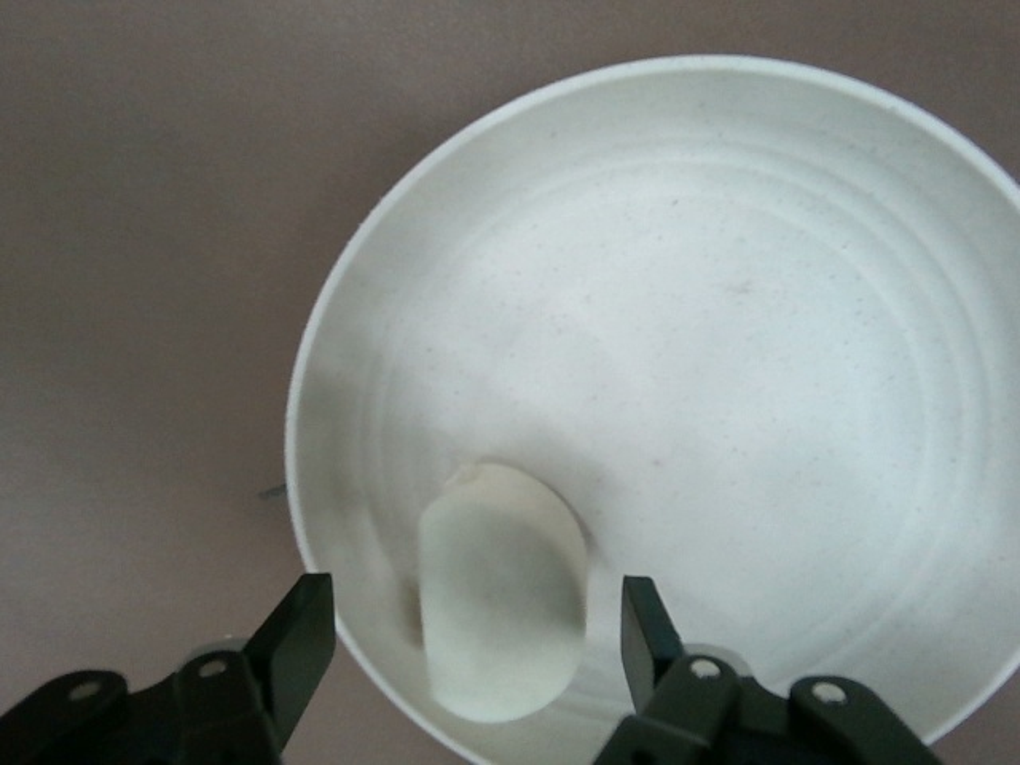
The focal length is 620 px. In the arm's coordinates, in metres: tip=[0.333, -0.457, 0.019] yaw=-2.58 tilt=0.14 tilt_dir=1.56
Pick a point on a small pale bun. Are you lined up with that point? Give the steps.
Small pale bun: at (498, 614)
Spot straight below the gripper: (476, 622)
Gap right in the image ≈ 0.006 m
Gap up in the image ≈ 0.003 m
Image right, in the arm's axes = (cos(yaw), sin(yaw)) = (cos(-2.58), sin(-2.58)) = (-0.846, -0.533)
Image up, in the arm's axes = (-sin(yaw), cos(yaw)) = (0.533, -0.846)
Move = gap right × image right + gap up × image up = 0.006 × (-0.846, -0.533) + 0.003 × (0.533, -0.846) = (-0.003, -0.006) m
Goal = tip + move = (0.333, -0.457) + (-0.003, -0.006) = (0.330, -0.463) m
Distance to move = √((-0.003)² + (-0.006)²) = 0.007 m
Lined up (within 0.02 m)? 0.007 < 0.02, so yes
